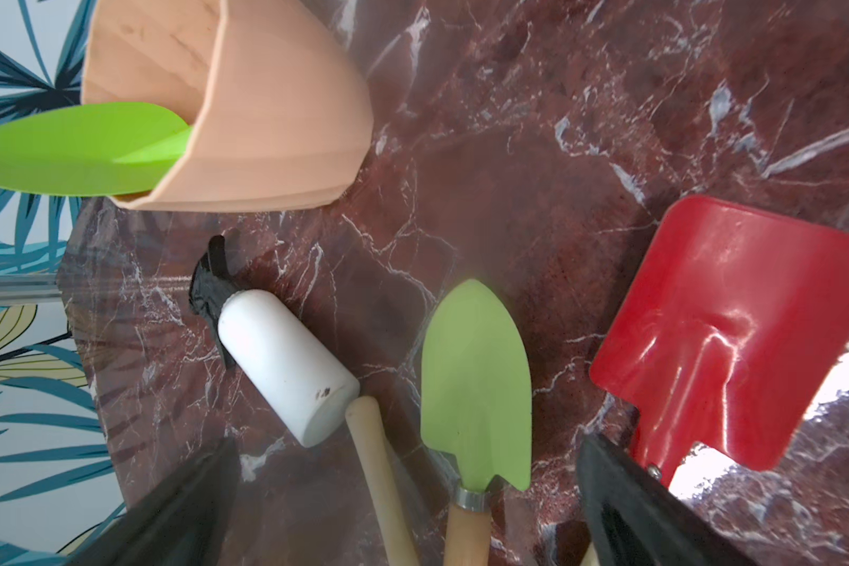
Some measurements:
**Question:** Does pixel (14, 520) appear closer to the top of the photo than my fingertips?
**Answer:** no

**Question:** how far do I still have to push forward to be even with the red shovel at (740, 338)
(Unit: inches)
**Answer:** 2.0 inches

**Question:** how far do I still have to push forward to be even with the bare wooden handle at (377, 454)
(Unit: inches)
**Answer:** 3.0 inches

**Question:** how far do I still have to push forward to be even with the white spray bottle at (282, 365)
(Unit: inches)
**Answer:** 4.3 inches

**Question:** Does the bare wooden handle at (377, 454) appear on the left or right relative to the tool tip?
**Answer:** left

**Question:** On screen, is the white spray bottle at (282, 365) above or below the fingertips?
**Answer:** above

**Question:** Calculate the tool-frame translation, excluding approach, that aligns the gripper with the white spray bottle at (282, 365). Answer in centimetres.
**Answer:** left: 7.9 centimetres, down: 7.8 centimetres

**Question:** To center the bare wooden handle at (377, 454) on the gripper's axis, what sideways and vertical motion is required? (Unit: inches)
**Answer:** left: 0.7 inches, down: 4.5 inches

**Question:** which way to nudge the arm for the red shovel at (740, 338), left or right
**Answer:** right

